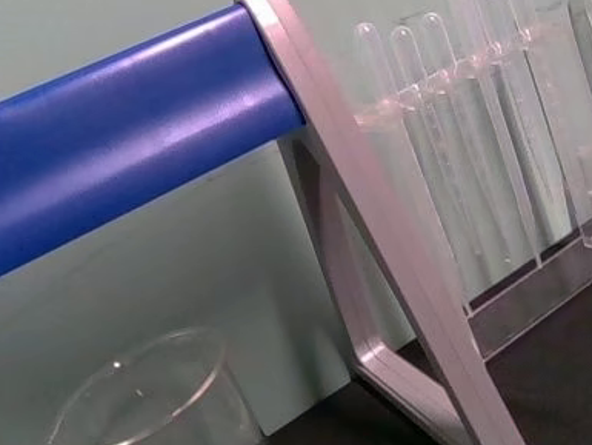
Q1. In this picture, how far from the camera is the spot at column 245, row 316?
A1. 468 mm

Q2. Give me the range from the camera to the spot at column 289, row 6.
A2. 291 mm

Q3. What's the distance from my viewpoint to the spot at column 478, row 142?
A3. 461 mm

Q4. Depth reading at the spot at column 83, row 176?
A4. 262 mm

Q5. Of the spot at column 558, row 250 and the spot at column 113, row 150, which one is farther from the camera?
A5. The spot at column 558, row 250

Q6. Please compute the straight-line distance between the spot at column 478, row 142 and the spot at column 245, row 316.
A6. 223 mm

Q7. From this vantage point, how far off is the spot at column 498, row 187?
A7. 484 mm

